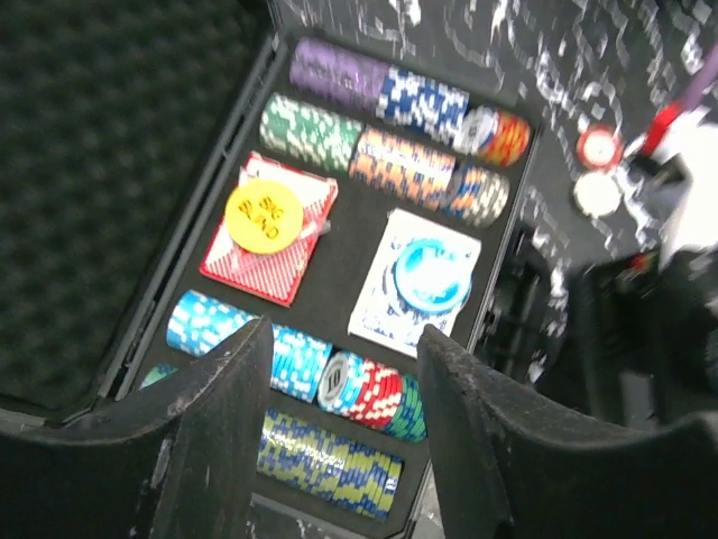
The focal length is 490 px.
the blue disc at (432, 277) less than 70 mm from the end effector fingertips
No
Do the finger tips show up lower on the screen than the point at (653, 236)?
Yes
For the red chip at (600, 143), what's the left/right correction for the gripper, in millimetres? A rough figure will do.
Right by 220 mm
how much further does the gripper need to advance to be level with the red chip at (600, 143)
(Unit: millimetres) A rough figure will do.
About 272 mm
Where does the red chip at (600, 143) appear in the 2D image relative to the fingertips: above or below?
Above
